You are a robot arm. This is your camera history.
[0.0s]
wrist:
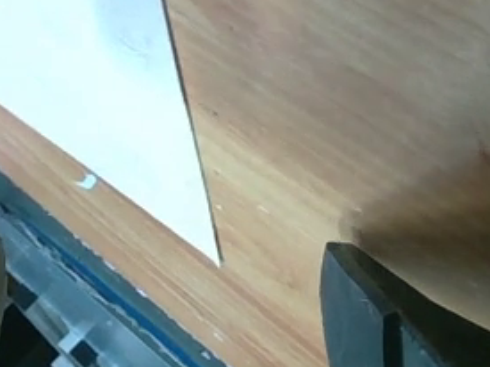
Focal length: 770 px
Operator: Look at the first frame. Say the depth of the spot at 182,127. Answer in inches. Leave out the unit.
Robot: 6.7
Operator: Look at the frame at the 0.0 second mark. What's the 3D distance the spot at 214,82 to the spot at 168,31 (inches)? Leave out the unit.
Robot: 0.5
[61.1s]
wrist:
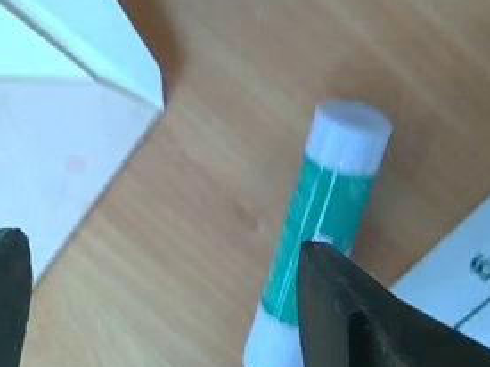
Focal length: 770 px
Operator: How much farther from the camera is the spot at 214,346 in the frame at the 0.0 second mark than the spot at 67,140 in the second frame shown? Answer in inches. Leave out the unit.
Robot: 4.5
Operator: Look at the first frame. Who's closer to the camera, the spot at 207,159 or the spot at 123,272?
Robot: spot at 207,159
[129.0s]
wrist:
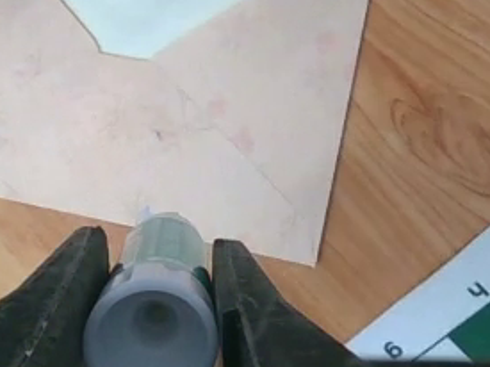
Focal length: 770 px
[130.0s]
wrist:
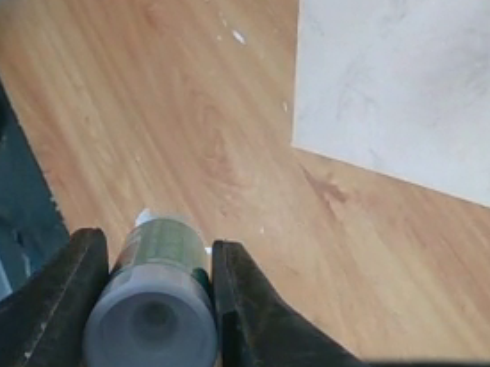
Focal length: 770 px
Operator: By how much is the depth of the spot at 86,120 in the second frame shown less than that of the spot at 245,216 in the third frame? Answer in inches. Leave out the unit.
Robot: 2.1
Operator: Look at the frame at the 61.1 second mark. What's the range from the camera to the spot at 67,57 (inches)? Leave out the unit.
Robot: 8.6
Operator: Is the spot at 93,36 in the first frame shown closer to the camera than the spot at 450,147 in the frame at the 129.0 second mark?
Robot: yep
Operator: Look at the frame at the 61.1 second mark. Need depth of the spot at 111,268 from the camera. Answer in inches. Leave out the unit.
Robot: 9.6
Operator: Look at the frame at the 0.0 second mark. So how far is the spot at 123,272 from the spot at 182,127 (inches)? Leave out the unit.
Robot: 8.4
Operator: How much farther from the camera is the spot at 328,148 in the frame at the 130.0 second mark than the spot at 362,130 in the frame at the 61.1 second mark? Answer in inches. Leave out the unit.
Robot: 3.4
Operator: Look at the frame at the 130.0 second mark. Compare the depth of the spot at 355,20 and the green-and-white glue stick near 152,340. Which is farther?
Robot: spot at 355,20
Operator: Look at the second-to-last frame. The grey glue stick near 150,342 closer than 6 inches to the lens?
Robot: yep
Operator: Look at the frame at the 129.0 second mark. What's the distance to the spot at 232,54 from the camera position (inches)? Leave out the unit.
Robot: 10.5
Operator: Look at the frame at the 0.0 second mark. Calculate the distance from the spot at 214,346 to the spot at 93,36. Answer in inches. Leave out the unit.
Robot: 8.2
